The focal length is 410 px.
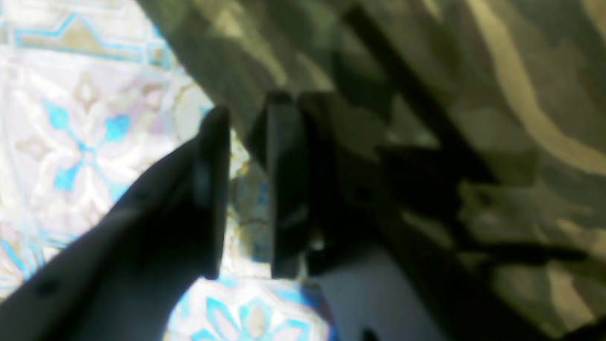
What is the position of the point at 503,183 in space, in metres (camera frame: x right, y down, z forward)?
(0.066, 0.004, 0.143)

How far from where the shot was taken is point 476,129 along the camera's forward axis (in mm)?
146

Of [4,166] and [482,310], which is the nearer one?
[482,310]

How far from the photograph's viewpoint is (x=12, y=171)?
191 mm

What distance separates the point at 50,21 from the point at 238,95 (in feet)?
0.295

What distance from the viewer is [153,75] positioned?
16.1cm

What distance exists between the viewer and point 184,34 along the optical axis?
15.2 cm

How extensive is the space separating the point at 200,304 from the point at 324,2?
0.148m

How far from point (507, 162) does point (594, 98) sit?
0.032 metres

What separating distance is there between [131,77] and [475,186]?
0.138m

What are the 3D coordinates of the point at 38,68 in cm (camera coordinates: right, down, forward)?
(-11.9, -4.6, 16.9)

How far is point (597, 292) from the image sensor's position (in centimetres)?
15.0

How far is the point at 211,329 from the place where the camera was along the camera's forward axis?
200 mm

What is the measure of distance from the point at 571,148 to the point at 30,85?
0.219 m

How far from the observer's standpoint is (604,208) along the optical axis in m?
0.150

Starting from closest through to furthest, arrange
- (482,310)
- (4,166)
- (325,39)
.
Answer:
(482,310) < (325,39) < (4,166)

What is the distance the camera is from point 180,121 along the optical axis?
0.544ft

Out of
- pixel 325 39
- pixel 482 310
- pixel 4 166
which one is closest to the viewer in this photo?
pixel 482 310

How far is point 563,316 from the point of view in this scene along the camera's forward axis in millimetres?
153

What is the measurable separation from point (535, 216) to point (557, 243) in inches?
0.50

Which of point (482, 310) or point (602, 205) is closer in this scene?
point (482, 310)

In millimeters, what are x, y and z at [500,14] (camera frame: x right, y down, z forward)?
(62, -50, 133)

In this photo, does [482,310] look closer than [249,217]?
Yes
